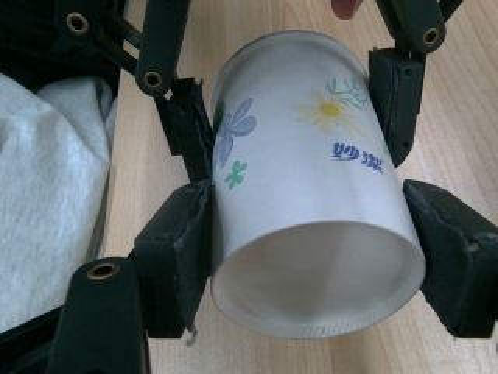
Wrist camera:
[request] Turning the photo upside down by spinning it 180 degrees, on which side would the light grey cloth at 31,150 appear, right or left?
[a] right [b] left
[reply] [a] right
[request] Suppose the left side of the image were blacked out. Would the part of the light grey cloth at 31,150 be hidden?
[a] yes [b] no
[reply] [a] yes
